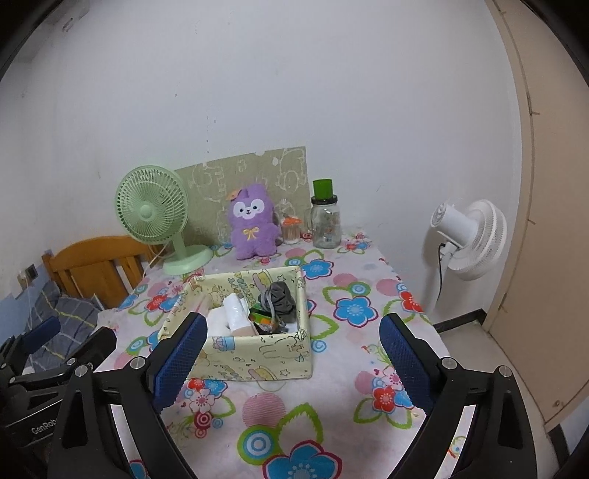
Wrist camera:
Operator: How far is point (478, 259) from me, looking through this camera? [centimeters]
Robot: ~51.5 cm
Operator: How far is point (210, 98) from me, looking through this camera? [centimeters]
Robot: ~54.9 cm
Operator: How far is point (145, 334) from me, looking through this camera? [centimeters]
Robot: ~37.9 cm
Operator: How far is point (152, 256) from me, looking through this camera? [centimeters]
Robot: ~72.0 cm
Operator: How far is point (318, 267) from me, looking through this camera? [centimeters]
Robot: ~54.2 cm
Operator: How far is point (289, 68) from me, looking through this camera? [centimeters]
Robot: ~52.1 cm
Operator: Say the depth of point (253, 278). [centimeters]
Robot: ~37.2 cm
